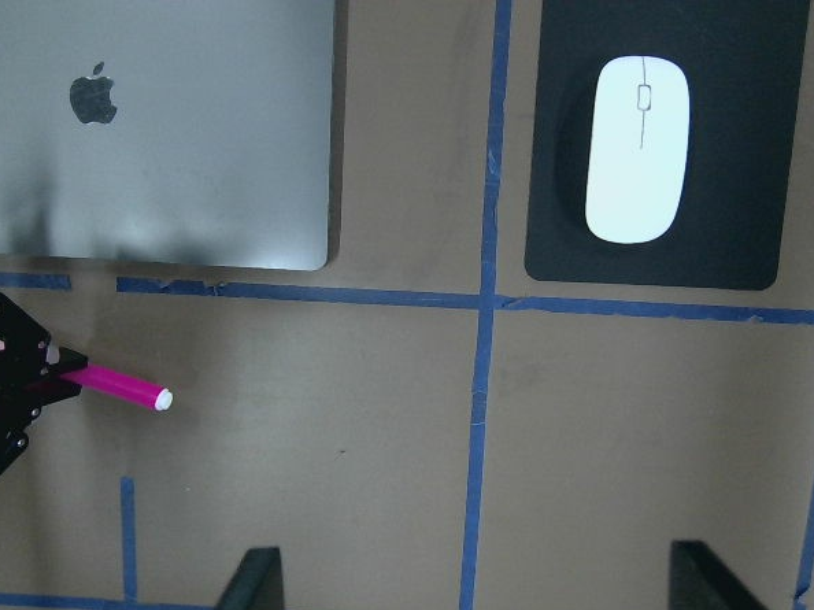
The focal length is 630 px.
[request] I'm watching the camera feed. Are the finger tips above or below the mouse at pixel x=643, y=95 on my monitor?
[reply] In the picture, the finger tips are below the mouse at pixel x=643, y=95.
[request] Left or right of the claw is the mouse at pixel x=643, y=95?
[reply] Pretty sure it's right.
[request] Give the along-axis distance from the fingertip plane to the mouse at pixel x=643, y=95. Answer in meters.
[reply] 0.239 m from the fingertips.
